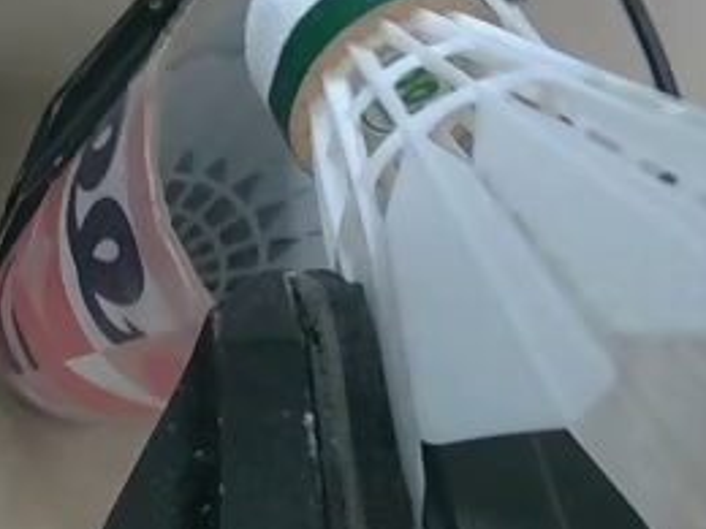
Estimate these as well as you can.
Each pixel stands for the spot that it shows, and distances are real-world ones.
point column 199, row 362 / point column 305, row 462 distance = 12 mm.
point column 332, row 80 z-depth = 97 mm.
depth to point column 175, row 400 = 72 mm.
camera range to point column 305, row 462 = 65 mm.
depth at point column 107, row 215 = 175 mm.
